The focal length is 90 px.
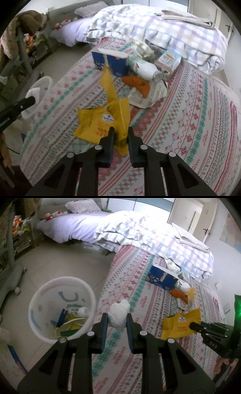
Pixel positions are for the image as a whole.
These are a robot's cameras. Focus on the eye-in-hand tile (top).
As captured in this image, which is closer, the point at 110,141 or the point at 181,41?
the point at 110,141

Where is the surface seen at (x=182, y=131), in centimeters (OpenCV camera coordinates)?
(11.8, 5.0, 14.7)

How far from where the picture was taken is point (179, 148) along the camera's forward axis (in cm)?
13.3

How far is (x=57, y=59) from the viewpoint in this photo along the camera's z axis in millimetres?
903

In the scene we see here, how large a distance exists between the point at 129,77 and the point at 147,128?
11.1 cm

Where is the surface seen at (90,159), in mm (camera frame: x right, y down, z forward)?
(-25, 42, 62)

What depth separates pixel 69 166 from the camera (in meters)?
0.051

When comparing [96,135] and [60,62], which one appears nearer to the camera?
[96,135]

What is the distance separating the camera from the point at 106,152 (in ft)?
0.243

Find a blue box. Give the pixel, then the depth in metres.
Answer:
(111, 63), 0.191 metres

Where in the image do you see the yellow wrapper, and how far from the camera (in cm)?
(99,120), 15.1 cm

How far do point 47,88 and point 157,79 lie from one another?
1.391ft

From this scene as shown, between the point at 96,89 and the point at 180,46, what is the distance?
0.901ft

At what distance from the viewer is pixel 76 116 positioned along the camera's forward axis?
0.172 meters

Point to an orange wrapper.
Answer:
[138, 86]

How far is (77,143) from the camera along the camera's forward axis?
0.479 feet

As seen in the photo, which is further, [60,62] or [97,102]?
[60,62]

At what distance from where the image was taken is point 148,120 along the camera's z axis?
0.163 m

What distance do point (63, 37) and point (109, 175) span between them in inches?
51.64

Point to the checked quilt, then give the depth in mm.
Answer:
[165,33], 196 mm

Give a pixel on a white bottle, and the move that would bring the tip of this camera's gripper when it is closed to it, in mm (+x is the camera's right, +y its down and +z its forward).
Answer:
[144, 69], offset (44, -107, 37)

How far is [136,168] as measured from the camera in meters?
0.123
